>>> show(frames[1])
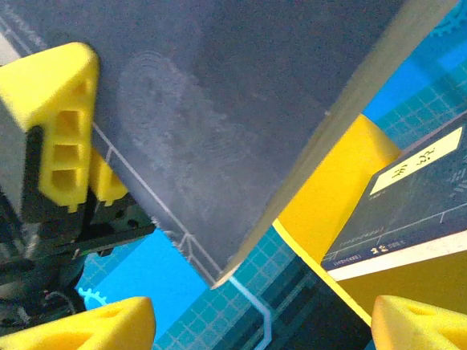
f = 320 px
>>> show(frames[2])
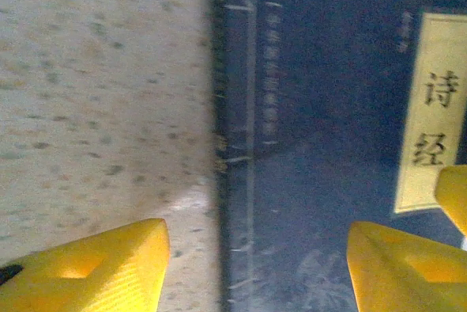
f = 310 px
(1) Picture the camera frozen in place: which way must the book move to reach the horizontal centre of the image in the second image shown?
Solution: left
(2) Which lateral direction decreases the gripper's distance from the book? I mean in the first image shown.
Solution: right
